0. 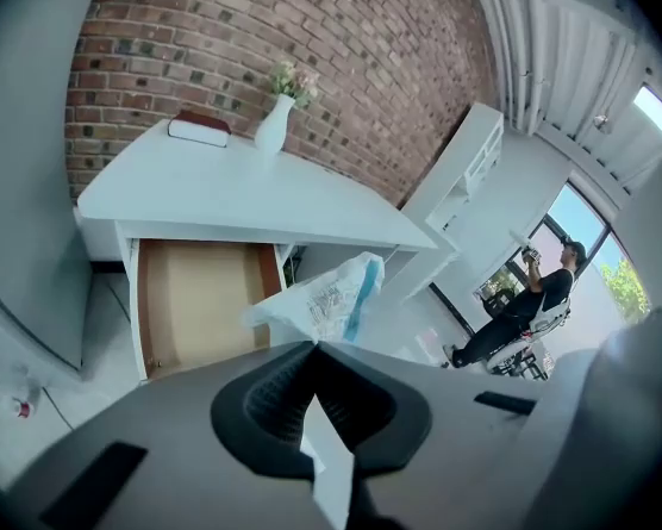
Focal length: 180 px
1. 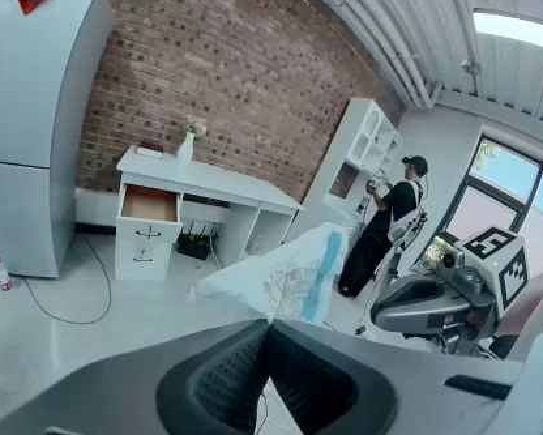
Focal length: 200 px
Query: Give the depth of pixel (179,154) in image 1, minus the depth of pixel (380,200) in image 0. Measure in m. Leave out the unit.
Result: 0.289
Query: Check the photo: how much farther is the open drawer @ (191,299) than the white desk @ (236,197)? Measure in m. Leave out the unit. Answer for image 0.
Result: 0.063
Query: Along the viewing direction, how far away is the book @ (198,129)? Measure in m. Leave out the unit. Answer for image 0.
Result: 0.321
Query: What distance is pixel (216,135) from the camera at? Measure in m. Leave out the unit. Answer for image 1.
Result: 1.580
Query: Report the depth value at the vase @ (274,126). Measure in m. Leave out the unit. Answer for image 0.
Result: 0.511
